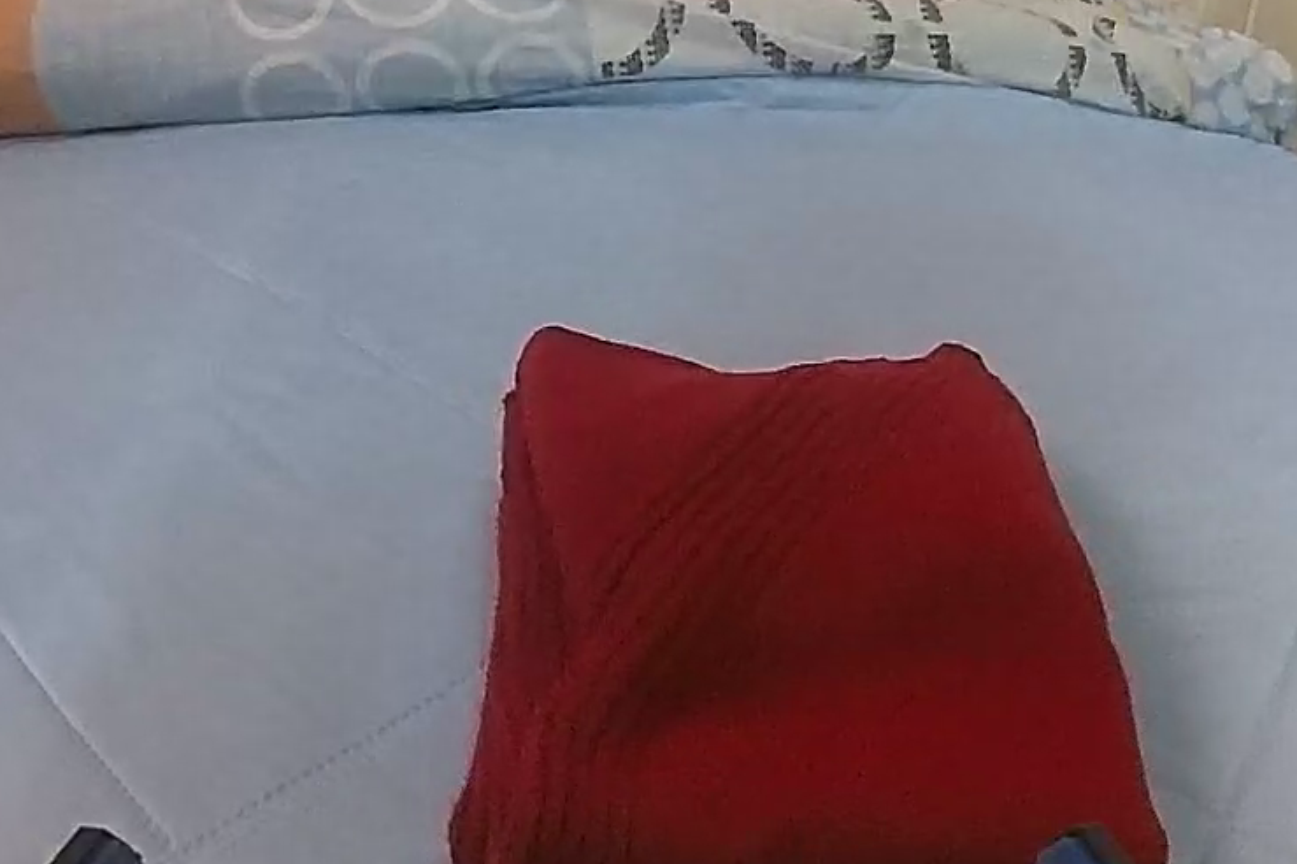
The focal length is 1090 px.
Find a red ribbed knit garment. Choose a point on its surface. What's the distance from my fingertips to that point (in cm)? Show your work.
Where the fingertips would meet: at (588, 837), depth ≈ 12.9 cm
Red ribbed knit garment: at (806, 668), depth ≈ 32.8 cm
Ahead = object depth − fingertip depth = 32.8 − 12.9 = 19.9 cm
Right of the fingertips ≈ 6.9 cm
Down from the fingertips ≈ 0.3 cm
Distance = √(ahead² + right² + down²) = √(19.9² + 6.9² + 0.3²) = 21.1 cm
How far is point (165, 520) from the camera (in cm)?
44.9
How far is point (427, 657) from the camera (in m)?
0.393
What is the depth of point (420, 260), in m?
0.638
